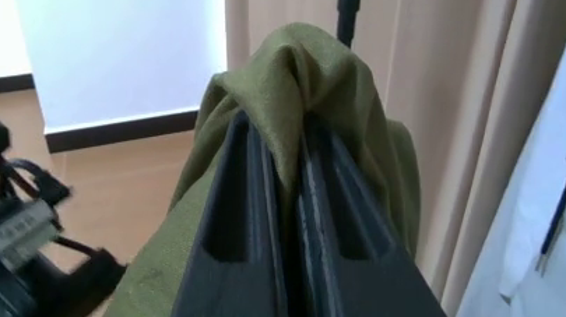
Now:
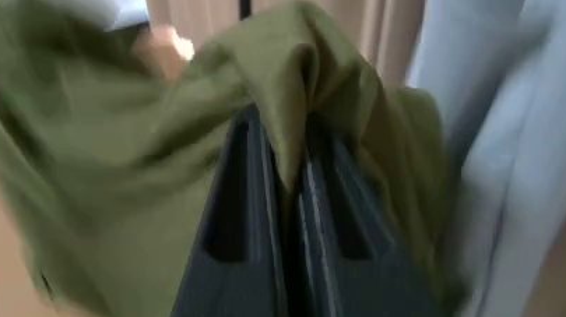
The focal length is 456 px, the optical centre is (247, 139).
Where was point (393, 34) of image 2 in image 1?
[484, 182]
